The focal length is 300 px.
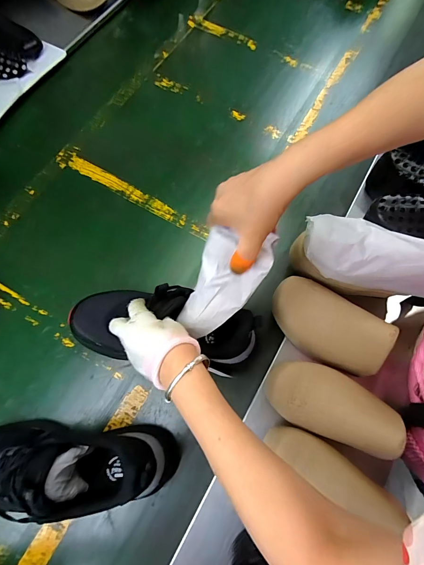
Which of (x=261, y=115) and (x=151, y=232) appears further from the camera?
(x=261, y=115)

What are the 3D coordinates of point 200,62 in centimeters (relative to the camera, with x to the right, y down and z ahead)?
(-1.9, -55.5, 76.0)

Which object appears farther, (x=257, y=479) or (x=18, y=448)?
(x=18, y=448)

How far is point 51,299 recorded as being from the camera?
59.1cm

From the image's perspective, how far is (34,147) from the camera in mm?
791

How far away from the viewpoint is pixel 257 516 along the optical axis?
22.9 cm

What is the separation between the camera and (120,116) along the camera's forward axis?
2.394ft

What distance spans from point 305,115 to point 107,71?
576 millimetres

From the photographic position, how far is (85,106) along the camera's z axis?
869 millimetres

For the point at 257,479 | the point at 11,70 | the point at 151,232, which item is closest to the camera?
the point at 257,479

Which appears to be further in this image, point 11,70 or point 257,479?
point 11,70

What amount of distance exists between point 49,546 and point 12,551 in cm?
5.3

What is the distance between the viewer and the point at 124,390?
52.5 cm

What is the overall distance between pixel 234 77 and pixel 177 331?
2.245ft

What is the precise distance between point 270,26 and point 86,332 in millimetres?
888

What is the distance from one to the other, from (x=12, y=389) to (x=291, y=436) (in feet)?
1.525

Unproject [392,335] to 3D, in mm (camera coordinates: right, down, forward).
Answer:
(255, 74, 383)

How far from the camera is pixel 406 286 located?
0.409 metres

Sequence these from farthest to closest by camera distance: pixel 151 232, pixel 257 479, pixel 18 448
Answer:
pixel 151 232 > pixel 18 448 > pixel 257 479

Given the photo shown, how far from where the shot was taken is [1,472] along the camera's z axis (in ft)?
1.336

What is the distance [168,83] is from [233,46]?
0.699 feet

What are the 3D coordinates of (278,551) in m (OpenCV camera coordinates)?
(0.052, 0.199, 0.213)

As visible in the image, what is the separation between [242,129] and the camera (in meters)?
0.690
